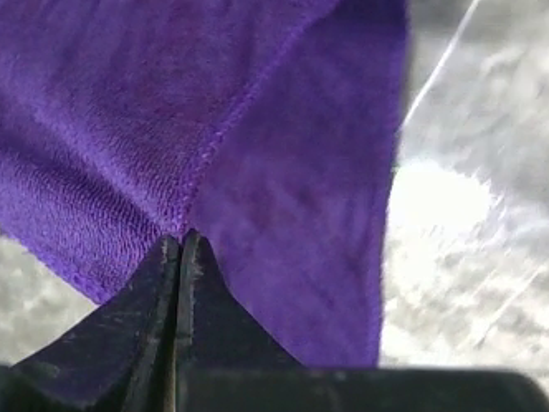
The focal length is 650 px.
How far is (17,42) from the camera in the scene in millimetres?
237

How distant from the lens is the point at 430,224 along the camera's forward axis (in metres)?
0.283

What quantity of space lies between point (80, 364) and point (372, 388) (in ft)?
0.166

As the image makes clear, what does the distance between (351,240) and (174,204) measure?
0.146 m

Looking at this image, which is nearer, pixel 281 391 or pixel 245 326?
pixel 281 391

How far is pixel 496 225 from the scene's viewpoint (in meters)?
0.268

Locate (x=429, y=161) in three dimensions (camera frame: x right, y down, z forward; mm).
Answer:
(63, -19, 276)

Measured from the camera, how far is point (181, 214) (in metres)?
0.161

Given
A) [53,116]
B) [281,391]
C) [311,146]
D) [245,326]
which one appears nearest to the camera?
[281,391]

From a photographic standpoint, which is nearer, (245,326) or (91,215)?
(245,326)

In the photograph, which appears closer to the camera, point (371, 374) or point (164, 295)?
point (371, 374)

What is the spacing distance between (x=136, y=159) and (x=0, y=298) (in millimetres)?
347

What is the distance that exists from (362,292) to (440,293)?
0.112 ft

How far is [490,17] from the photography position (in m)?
0.248

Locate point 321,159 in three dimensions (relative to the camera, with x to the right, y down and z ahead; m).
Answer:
(0.020, -0.021, 0.288)

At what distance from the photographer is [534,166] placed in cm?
25.5

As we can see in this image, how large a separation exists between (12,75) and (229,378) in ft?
0.709

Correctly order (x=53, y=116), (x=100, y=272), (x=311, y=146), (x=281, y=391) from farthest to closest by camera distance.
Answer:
(x=311, y=146) > (x=53, y=116) > (x=100, y=272) > (x=281, y=391)

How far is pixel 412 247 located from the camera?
290mm

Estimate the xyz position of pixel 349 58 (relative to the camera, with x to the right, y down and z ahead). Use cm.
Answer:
(3.1, -6.2, 27.4)

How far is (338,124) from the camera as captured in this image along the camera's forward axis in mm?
283

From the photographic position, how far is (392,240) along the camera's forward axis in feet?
0.962

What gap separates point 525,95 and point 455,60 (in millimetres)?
29
